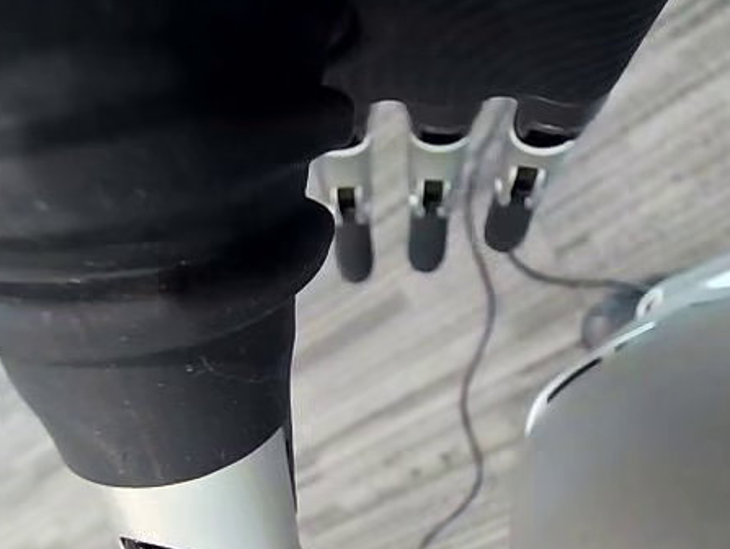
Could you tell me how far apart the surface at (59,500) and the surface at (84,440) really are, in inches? Roughly 38.3 inches in a straight line.
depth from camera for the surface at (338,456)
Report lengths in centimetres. Its depth is about 63.4 centimetres.
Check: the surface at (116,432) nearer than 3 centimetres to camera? No
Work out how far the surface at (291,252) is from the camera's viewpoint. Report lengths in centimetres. Somewhere near 6.8 centimetres.
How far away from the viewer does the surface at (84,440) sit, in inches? Somewhere near 2.8 inches.
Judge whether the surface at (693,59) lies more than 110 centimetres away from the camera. No
